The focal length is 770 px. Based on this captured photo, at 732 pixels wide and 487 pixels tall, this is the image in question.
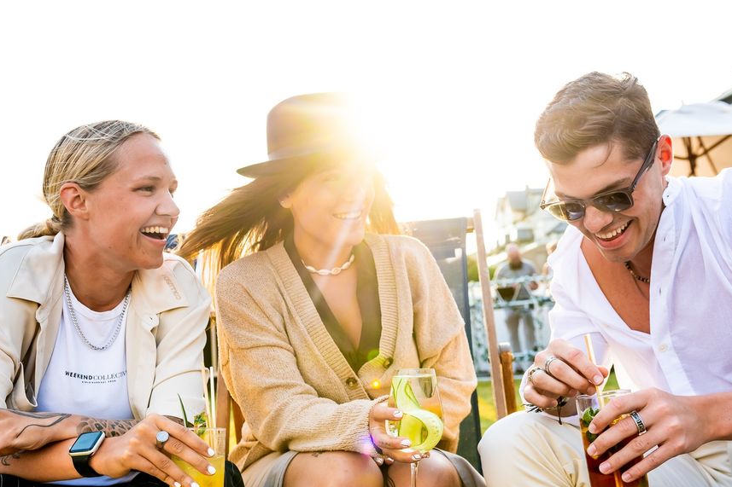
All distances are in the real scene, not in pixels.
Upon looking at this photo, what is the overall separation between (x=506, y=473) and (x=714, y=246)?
0.97 metres

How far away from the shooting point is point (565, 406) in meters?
2.29

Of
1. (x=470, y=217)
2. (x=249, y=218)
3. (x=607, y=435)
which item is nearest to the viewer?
(x=607, y=435)

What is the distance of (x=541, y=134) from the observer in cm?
238

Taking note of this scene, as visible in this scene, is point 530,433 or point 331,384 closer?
point 530,433

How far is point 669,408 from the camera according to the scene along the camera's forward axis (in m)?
1.88

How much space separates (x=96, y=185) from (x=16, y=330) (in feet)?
1.77

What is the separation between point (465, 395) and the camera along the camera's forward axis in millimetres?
2883

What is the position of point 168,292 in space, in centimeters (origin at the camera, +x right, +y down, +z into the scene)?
(-70, 17, 274)

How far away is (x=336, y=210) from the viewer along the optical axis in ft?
9.56

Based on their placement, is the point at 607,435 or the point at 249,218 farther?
the point at 249,218

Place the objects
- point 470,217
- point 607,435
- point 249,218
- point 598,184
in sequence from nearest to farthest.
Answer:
1. point 607,435
2. point 598,184
3. point 249,218
4. point 470,217

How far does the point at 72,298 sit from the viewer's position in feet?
8.83

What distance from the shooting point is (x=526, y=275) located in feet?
46.3

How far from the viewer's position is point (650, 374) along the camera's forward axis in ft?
8.47

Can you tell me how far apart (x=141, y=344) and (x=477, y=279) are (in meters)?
19.3

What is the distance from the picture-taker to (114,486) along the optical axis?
2391mm

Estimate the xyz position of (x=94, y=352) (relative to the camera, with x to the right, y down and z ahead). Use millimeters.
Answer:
(-934, 377, 2645)

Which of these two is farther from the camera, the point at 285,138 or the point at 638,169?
the point at 285,138

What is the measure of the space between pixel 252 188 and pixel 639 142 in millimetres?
1502

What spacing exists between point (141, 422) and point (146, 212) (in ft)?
2.55

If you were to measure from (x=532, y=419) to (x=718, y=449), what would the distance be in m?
0.59

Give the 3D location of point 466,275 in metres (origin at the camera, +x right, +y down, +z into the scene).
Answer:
(0.55, 0.18, 4.14)
